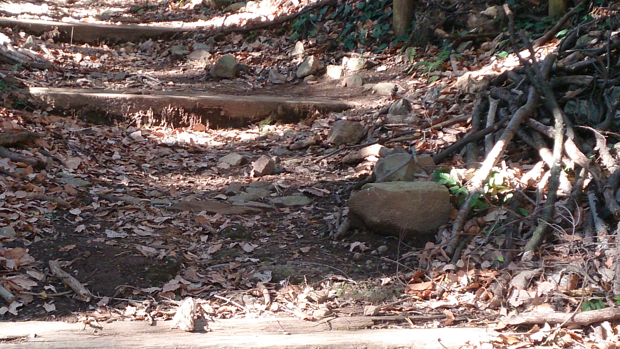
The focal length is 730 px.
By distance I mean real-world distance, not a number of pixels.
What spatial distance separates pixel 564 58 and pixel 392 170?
153 cm

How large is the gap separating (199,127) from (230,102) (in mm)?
338

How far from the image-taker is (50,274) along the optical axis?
356 cm

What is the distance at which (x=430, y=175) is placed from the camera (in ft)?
14.8

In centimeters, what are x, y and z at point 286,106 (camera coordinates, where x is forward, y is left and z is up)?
(606, 20, 57)

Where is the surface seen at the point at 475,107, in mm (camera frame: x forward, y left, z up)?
(4978, -1096, 451)

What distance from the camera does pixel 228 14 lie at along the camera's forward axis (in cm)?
840

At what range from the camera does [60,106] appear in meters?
5.75

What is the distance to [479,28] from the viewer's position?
249 inches

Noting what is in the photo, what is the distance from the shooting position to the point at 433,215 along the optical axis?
4.05 metres

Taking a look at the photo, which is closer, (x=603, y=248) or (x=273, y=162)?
(x=603, y=248)

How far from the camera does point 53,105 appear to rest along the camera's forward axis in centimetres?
573

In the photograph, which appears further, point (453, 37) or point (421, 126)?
point (453, 37)

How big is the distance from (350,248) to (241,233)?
65 centimetres

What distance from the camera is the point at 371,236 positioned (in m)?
4.17

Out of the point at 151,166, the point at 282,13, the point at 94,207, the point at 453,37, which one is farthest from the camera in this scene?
the point at 282,13

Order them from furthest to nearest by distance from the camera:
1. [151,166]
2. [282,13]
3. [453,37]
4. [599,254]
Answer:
[282,13] > [453,37] > [151,166] > [599,254]

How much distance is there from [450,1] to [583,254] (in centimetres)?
380

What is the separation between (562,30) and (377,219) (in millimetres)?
2504

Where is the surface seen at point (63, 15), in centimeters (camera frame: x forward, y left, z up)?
(830, 291, 187)

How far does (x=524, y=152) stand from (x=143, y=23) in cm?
529

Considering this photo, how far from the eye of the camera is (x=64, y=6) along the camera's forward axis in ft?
29.4
